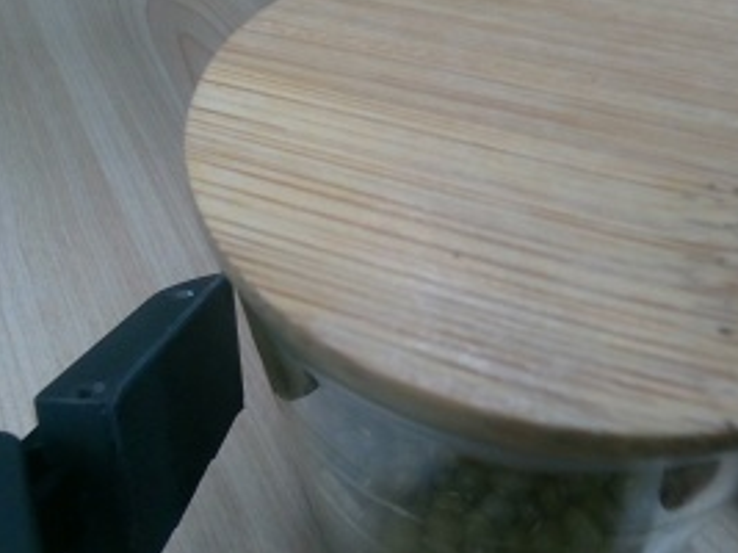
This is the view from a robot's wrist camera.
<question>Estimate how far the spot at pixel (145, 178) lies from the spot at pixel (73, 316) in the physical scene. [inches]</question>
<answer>Around 2.4 in.</answer>
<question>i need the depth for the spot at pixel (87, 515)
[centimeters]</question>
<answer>Estimated at 6.7 cm.</answer>
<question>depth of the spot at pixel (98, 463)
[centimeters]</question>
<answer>Roughly 6.5 cm from the viewpoint.</answer>
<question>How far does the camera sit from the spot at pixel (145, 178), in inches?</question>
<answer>Roughly 8.5 in from the viewpoint.</answer>
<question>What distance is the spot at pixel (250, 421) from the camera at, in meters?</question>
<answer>I'd say 0.149 m.</answer>
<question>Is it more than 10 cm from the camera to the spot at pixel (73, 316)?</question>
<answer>yes</answer>
